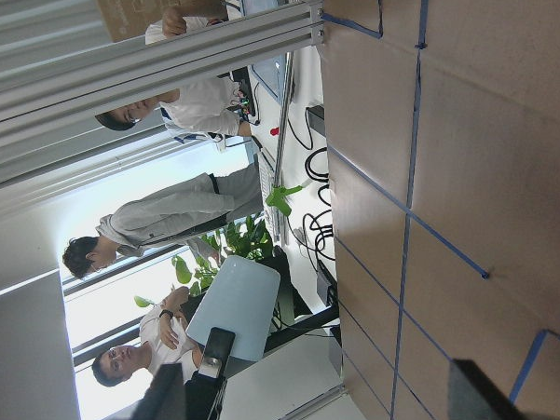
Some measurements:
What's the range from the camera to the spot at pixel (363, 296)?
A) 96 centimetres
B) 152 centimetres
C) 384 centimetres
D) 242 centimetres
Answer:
A
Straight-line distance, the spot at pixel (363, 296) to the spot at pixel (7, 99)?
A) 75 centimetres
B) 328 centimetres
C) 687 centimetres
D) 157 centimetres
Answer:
A
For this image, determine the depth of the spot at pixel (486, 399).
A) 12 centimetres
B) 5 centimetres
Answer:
A
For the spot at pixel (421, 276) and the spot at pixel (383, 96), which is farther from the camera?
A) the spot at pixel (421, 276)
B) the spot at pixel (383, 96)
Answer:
A
